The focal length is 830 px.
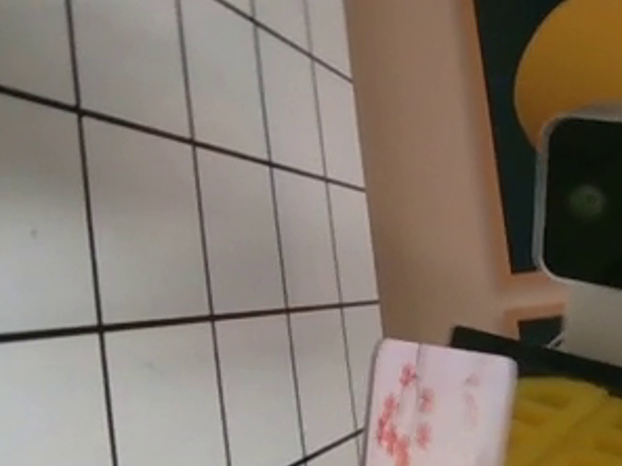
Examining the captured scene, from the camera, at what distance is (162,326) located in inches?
16.53

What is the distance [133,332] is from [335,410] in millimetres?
249

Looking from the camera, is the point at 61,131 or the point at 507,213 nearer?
the point at 61,131

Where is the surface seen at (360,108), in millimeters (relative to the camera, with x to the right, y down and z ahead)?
(48, -120, 804)

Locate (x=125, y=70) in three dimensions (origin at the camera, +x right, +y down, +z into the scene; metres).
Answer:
(-0.093, -0.081, 0.424)

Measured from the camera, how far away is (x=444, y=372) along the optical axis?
0.107m

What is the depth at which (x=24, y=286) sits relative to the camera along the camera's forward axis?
33.5 centimetres

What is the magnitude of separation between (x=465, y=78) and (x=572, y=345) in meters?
0.596

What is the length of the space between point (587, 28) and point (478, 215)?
0.631 ft

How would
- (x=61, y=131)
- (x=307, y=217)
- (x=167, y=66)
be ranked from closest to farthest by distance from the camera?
(x=61, y=131) → (x=167, y=66) → (x=307, y=217)

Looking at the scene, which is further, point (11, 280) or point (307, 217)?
point (307, 217)

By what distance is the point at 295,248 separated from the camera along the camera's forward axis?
583mm

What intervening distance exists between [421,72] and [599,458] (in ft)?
2.209

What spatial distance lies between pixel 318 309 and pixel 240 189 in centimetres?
13.0

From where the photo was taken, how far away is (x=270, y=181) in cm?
56.3

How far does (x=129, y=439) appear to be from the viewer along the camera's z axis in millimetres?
380

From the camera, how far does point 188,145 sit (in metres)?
0.469

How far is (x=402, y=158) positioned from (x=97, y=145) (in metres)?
0.436

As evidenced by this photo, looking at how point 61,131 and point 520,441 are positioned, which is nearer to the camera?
point 520,441

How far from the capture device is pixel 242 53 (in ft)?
1.819

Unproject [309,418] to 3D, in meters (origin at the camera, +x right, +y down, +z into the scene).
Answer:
(0.000, 0.127, 0.563)

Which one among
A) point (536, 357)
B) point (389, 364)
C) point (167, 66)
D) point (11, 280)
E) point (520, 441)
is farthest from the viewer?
point (167, 66)

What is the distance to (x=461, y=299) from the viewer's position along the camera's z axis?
758mm
